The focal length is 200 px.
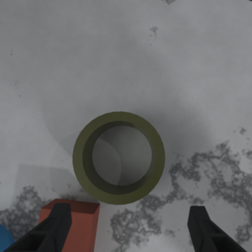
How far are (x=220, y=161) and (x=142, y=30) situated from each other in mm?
204

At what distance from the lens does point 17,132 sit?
0.864 ft

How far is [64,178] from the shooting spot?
254mm

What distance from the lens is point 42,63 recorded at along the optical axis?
10.70 inches

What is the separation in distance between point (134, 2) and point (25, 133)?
0.229m

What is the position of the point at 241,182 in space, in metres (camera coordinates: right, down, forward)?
(0.148, 0.073, 0.242)

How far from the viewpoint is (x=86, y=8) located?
277 mm

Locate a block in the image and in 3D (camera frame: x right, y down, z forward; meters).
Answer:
[80,225], at (-0.046, 0.103, 0.208)

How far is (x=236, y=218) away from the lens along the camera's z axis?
23.8cm

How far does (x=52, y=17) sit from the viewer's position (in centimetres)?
27.8

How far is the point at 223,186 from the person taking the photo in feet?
0.796

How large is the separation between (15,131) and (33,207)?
0.098 m

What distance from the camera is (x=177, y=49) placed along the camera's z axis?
265mm

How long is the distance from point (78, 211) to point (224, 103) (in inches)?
8.71

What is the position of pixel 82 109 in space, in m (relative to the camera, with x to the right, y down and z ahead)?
(-0.056, -0.022, 0.262)
